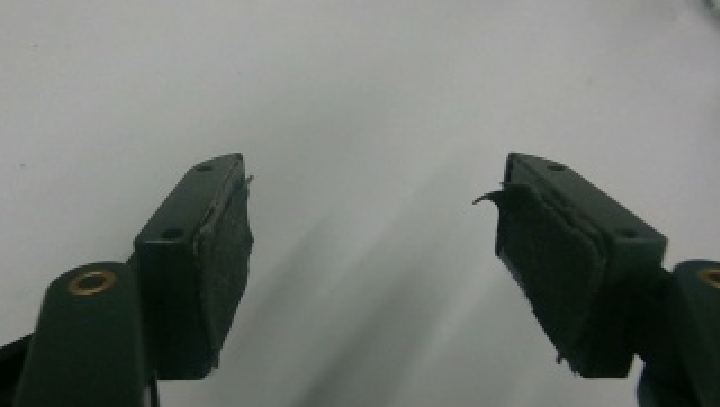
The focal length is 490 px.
The spot at (48, 338) appears at a camera distance of 5.9 cm.
The extra depth of the spot at (370, 16) over the spot at (111, 154) is 3.4 cm.
When the spot at (331, 61) and the spot at (649, 336) are compared by distance to the camera, the closer is the spot at (649, 336).
